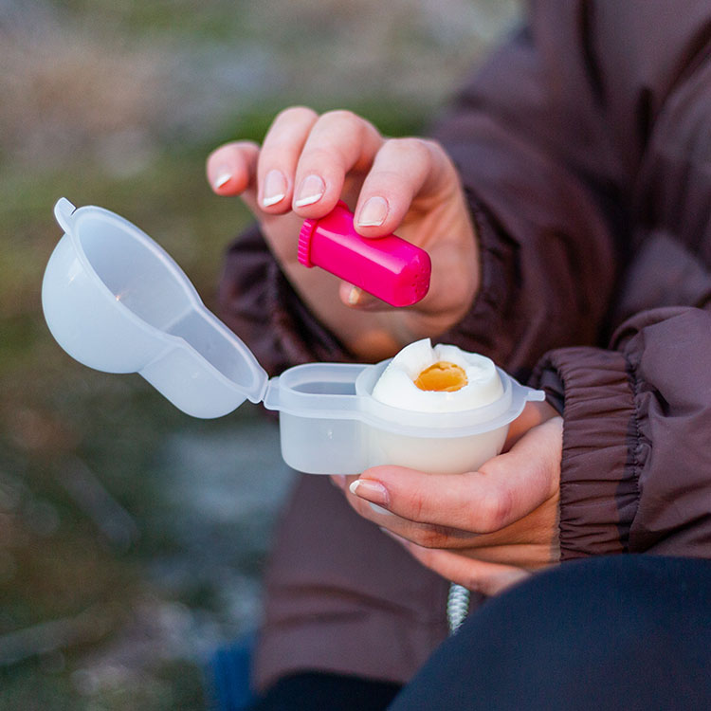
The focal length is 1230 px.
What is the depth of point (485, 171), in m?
0.592
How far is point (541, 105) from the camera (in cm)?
61.8
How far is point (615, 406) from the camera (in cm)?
43.6
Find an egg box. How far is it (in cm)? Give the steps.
Position in the image: (220, 373)
Endpoints: (45, 270), (478, 464)
Size in the image = sqrt((478 - 45)^2 + (464 - 270)^2) = 474 px
Real size ≈ 16.7 cm
Distance = focal length * real size / size in the image = 1230 * 16.7 / 474 = 43.3 cm
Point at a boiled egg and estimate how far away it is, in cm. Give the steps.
Position in the image: (438, 379)
Endpoints: (378, 379), (501, 380)
Size in the image = sqrt((501 - 378)^2 + (380 - 379)^2) = 123 px
Real size ≈ 4.3 cm
Distance = focal length * real size / size in the image = 1230 * 4.3 / 123 = 43.0 cm
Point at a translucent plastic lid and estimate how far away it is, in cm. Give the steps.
Position in the image: (142, 316)
Endpoints: (55, 215), (258, 401)
Size in the image = sqrt((258 - 55)^2 + (401 - 215)^2) = 275 px
Real size ≈ 9.8 cm
Distance = focal length * real size / size in the image = 1230 * 9.8 / 275 = 43.8 cm
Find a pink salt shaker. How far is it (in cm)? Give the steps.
Position in the image: (366, 258)
Endpoints: (301, 228), (428, 287)
Size in the image = sqrt((428 - 301)^2 + (287 - 228)^2) = 140 px
Real size ≈ 5.0 cm
Distance = focal length * real size / size in the image = 1230 * 5.0 / 140 = 43.9 cm
